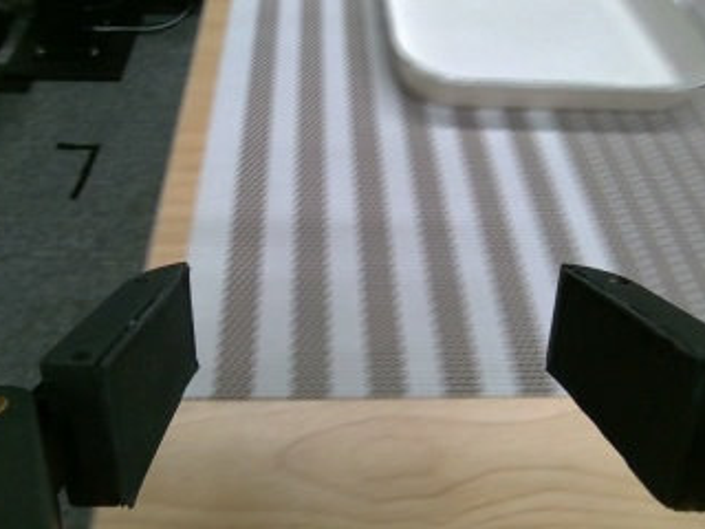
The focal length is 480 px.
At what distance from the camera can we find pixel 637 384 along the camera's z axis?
72mm

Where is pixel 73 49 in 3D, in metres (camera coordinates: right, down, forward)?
(-0.743, -0.573, 1.224)

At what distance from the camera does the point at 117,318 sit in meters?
0.07

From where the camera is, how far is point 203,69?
21.7cm

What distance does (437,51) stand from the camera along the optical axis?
0.24 metres

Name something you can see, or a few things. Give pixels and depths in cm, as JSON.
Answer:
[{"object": "striped placemat", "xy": [393, 254], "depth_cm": 16.9}]

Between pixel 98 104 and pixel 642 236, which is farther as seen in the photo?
pixel 98 104

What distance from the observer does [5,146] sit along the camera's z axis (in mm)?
1047

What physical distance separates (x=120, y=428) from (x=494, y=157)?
177mm

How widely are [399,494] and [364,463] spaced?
0.47 inches

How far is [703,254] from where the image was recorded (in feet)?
0.59

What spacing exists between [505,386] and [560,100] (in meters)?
0.14

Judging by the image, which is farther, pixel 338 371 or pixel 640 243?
pixel 640 243

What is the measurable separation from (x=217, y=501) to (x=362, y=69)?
0.19 m

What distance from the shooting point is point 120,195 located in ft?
3.26

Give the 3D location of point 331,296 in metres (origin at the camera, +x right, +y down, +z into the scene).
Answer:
(-0.007, 0.011, 0.158)

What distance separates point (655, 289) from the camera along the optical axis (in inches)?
6.69

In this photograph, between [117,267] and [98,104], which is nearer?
[117,267]
